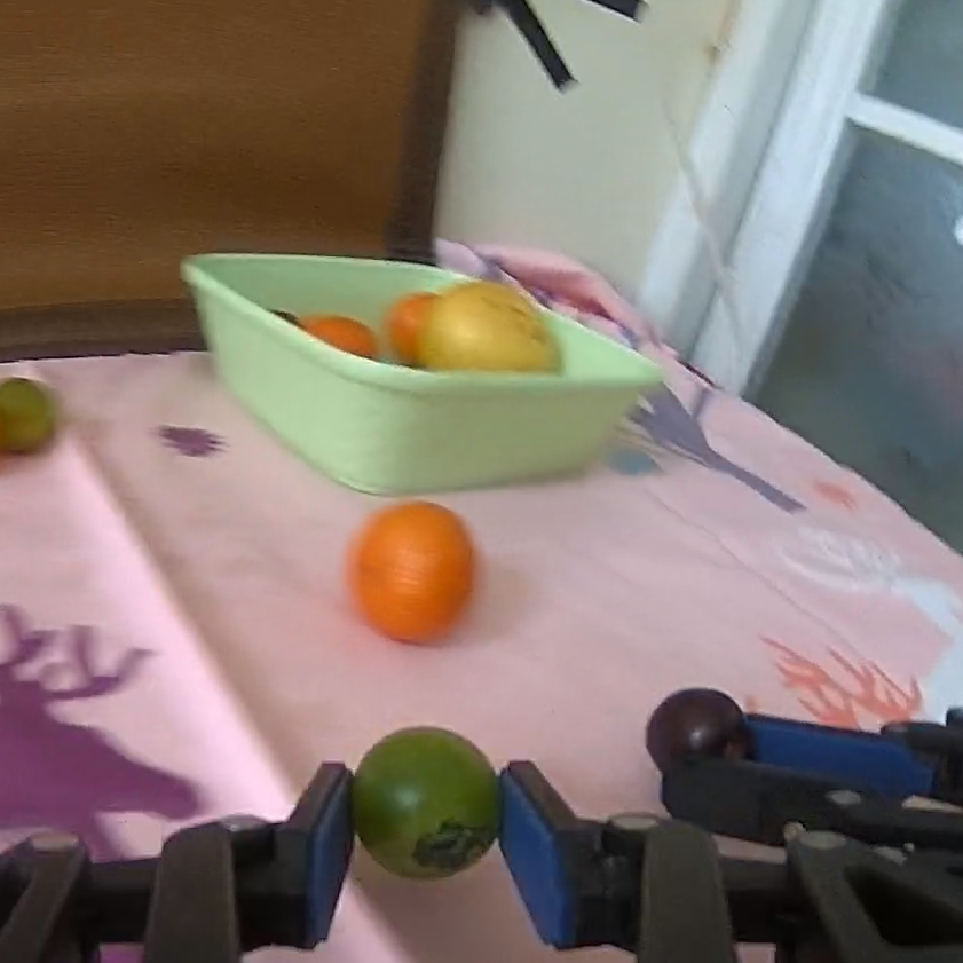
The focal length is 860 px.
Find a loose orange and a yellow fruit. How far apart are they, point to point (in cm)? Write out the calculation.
Loose orange: at (410, 571), depth ≈ 22.5 cm
Yellow fruit: at (488, 331), depth ≈ 36.9 cm
Offset across the image ≈ 11.3 cm
Depth offset = 36.9 − 22.5 = 14.4 cm
Distance = √(offset across the image² + depth offset²) = √(11.3² + 14.4²) = 18.3 cm
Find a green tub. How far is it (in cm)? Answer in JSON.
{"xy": [419, 417], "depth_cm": 28.6}
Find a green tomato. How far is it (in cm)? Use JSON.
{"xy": [425, 803], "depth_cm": 14.1}
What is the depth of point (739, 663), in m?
0.28
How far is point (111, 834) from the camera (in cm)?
16.1
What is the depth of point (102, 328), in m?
0.39
